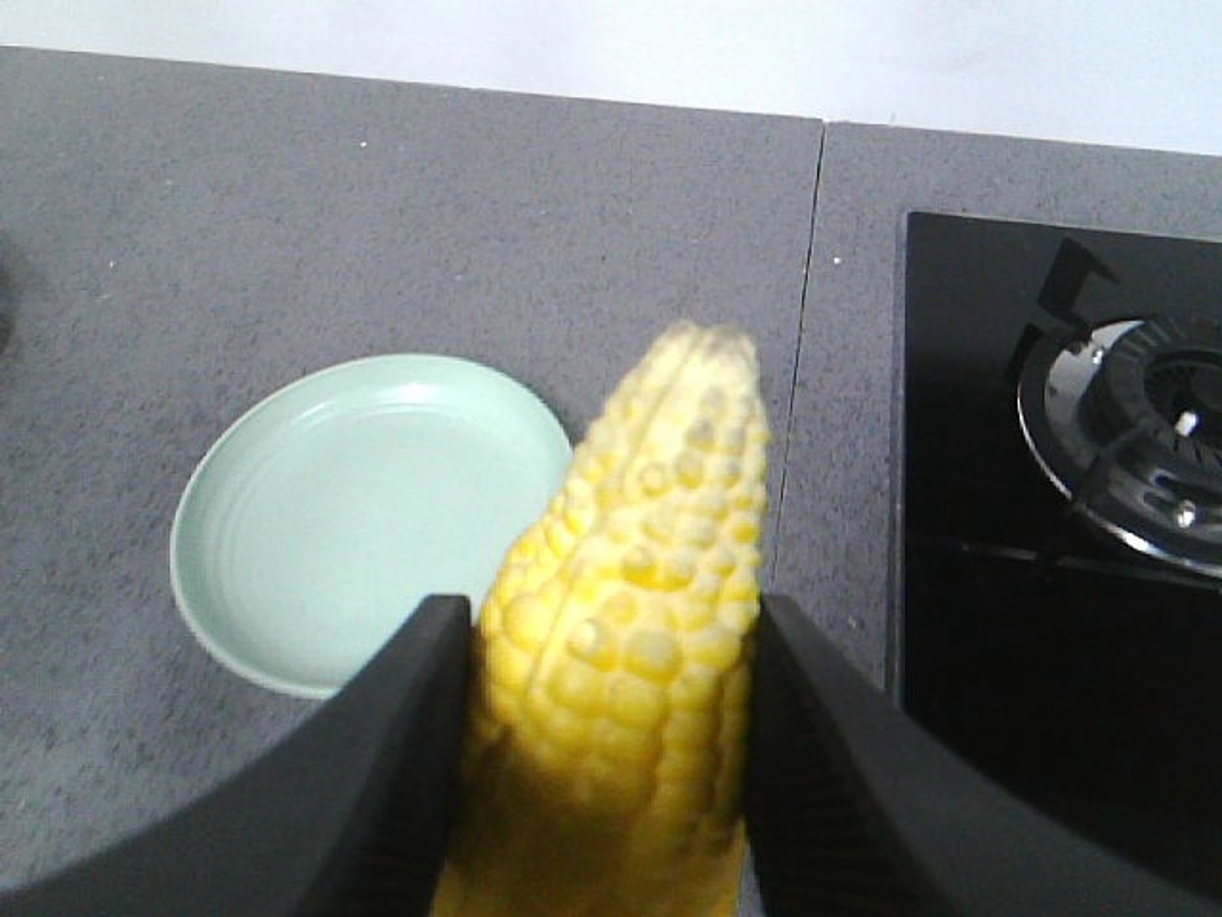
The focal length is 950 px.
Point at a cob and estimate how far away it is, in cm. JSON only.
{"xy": [604, 746], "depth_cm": 10.0}
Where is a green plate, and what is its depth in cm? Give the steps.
Location: (371, 488)
Edge pixels: (184, 614), (541, 401)
Span in pixels = √((541 − 184)² + (614 − 401)²) = 416 px
Actual span ≈ 20.1 cm
Depth = focal length × actual span ÷ span in pixels = 950 × 20.1 ÷ 416 = 45.9 cm
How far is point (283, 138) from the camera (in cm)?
72.5
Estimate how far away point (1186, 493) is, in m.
0.466
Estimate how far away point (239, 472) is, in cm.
50.3
